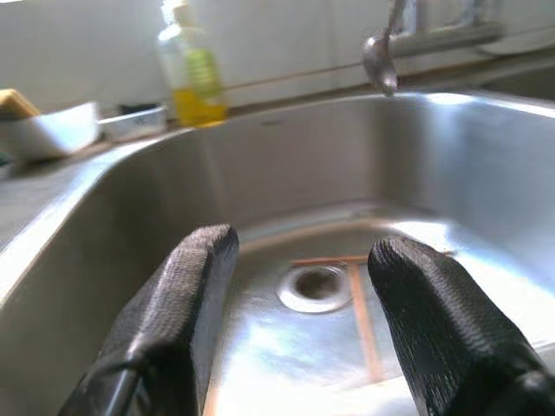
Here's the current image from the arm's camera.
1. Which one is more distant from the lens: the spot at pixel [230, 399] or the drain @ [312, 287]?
the drain @ [312, 287]
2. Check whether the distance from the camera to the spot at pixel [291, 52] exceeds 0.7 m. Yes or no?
no
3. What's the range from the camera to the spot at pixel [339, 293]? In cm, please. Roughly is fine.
44 cm
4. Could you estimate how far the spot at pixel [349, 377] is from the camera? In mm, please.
335 mm
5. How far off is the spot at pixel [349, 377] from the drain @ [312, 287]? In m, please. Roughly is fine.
0.14 m
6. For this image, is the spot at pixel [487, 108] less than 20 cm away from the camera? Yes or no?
no
